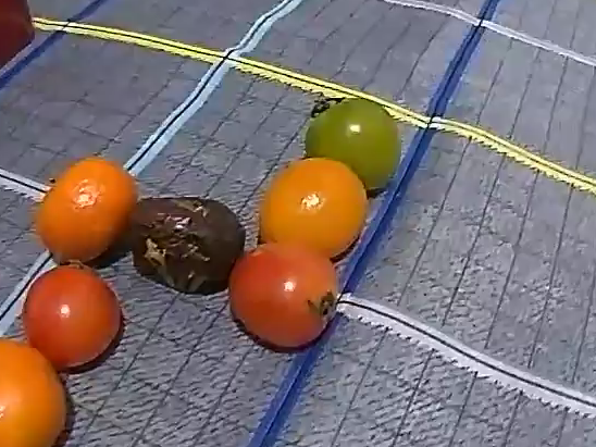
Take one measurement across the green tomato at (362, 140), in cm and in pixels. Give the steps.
True size: about 3.5 cm
Edges: (316, 114), (399, 161)
Size in pixels = sqrt((399 - 316)^2 + (161 - 114)^2) = 95 px
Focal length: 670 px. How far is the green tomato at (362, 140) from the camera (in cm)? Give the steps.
Distance from the camera = focal length * true size / size in pixels = 670 * 3.5 / 95 = 24.7 cm
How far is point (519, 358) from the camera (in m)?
0.215
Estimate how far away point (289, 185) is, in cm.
22.0
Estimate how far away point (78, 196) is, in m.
0.210
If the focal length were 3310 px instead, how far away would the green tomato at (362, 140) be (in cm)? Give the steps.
Distance from the camera = focal length * true size / size in pixels = 3310 * 3.5 / 95 = 121.9 cm
